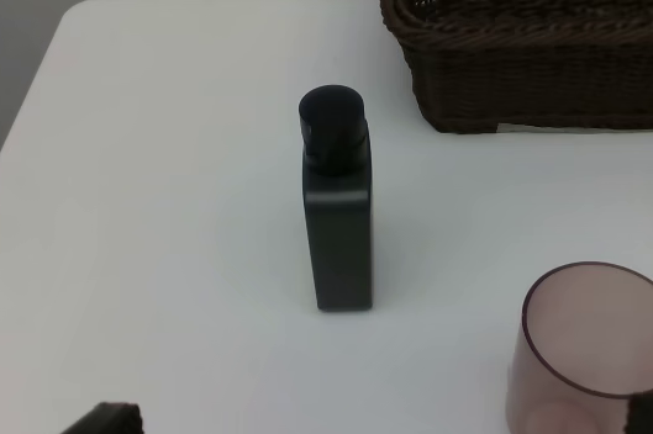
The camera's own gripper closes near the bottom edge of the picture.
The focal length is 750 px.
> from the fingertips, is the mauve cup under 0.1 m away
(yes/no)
No.
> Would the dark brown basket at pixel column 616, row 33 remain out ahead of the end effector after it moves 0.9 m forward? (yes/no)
No.
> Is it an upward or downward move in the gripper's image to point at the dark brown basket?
Up.
